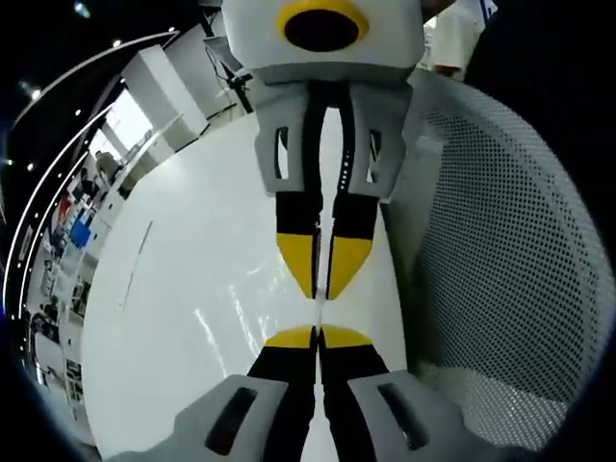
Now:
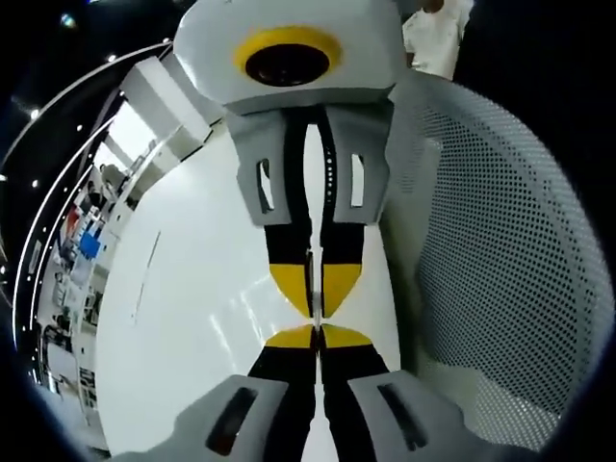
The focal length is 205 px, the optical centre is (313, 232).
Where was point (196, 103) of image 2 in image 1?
[196, 95]
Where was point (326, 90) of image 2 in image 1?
[351, 65]
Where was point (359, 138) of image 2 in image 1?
[378, 114]
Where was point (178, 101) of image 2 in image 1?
[177, 93]
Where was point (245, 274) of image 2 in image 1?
[240, 265]
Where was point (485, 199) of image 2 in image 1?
[490, 193]
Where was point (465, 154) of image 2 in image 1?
[471, 149]
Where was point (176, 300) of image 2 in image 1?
[166, 291]
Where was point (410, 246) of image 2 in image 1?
[411, 241]
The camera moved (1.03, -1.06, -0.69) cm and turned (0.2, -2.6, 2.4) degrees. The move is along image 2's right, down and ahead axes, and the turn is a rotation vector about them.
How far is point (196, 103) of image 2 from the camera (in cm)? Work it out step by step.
Same point in image 1: (196, 95)
Lens distortion: too large to triangulate
Depth: about 336.6 cm
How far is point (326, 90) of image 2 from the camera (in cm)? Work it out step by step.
Same point in image 1: (351, 65)
Lens distortion: too large to triangulate
Depth: about 6.4 cm
